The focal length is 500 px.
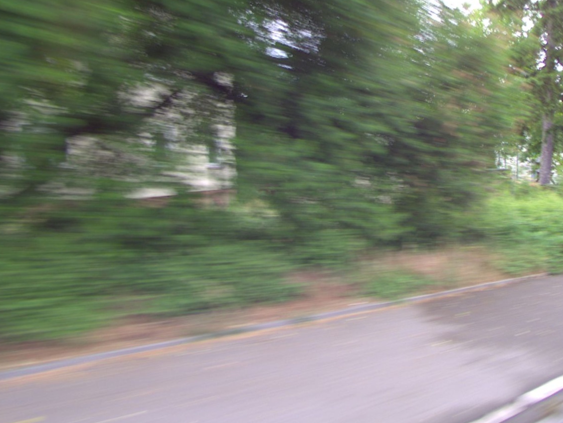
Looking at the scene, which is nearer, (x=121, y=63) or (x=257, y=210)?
(x=121, y=63)

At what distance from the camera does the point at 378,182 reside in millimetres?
6476

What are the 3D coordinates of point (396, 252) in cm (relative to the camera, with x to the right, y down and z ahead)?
(161, 55, 679)

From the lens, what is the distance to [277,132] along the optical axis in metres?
6.00

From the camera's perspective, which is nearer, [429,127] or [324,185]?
[324,185]

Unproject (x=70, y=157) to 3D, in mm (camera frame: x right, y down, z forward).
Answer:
(-1942, -487, 4865)

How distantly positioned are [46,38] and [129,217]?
188cm

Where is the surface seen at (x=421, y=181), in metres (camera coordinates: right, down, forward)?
(2.17, -0.45, 7.48)

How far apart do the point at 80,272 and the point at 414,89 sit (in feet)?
16.1

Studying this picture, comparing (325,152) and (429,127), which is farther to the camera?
(429,127)

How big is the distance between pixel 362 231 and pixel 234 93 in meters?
2.33

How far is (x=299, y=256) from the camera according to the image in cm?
599

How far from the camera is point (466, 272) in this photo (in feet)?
21.6

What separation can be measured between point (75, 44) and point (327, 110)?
2.59 metres

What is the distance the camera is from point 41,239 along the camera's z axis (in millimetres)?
4652

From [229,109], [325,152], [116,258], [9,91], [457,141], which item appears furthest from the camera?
[457,141]

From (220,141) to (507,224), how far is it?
19.5ft

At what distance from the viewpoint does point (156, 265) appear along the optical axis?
16.4ft

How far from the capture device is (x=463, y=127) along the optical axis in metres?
6.78

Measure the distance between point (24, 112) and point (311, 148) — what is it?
342cm

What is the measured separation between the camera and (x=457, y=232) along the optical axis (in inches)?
289

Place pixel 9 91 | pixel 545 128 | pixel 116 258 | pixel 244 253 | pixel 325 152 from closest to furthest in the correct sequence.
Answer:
pixel 9 91, pixel 116 258, pixel 244 253, pixel 325 152, pixel 545 128

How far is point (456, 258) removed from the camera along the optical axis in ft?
22.1
